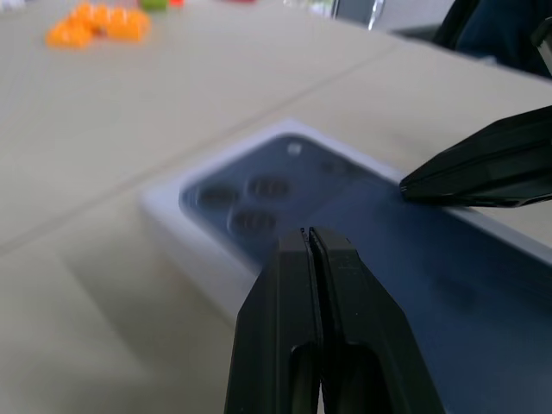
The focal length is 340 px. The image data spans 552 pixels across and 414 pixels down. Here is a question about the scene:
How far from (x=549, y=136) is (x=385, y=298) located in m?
0.094

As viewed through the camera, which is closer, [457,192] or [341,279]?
[341,279]

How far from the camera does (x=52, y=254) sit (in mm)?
146

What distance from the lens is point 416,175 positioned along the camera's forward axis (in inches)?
5.51

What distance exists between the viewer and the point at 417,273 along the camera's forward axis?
113 mm

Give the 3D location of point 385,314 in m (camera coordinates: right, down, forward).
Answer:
(0.021, 0.020, 0.063)

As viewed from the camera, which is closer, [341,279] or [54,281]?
[341,279]

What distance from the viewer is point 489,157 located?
12.0 cm

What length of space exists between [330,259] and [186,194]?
0.073 metres

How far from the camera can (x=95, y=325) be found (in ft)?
0.409

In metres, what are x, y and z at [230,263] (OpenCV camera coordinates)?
(-0.015, 0.018, 0.113)

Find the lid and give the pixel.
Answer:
(362,224)

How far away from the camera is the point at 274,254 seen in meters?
0.081

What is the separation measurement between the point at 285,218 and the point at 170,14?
1.329 ft

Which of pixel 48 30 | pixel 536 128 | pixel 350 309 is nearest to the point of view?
pixel 350 309

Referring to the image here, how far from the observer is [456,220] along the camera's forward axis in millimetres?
134

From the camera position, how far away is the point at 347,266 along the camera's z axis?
2.83 inches

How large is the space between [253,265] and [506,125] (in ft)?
0.338
